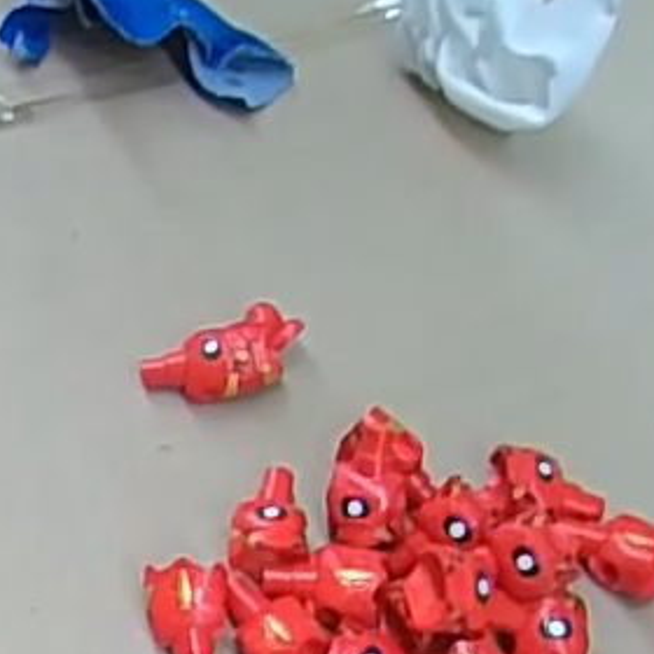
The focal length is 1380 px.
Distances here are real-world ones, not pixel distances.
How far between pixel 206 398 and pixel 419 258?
74 mm

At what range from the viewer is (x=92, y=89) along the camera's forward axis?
38.3 cm

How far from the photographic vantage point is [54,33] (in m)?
0.39

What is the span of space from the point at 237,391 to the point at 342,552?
0.05 m

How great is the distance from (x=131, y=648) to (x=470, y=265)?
13.7cm

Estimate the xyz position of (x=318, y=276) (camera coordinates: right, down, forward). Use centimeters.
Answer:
(-0.2, -1.3, 34.9)

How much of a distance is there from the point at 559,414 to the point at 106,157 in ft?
0.45

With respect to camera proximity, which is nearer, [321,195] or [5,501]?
[5,501]

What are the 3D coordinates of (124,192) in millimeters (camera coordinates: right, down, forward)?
(-53, -35, 366)

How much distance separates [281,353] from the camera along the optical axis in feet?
1.06

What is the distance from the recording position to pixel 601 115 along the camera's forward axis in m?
0.40

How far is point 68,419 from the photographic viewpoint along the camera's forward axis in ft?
1.03

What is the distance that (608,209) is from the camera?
375 millimetres

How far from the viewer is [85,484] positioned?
0.30 meters

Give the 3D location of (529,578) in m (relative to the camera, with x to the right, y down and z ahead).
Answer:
(0.041, 0.051, 0.279)

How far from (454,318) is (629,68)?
0.11 m

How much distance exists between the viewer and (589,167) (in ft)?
1.26

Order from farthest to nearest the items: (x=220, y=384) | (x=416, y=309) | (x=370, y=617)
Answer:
(x=416, y=309)
(x=220, y=384)
(x=370, y=617)

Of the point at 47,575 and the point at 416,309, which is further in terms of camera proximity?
the point at 416,309

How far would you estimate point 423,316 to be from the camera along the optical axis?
13.59 inches

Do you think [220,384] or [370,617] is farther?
[220,384]

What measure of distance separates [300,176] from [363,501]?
11.8 centimetres

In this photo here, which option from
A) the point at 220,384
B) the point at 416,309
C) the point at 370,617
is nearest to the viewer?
the point at 370,617
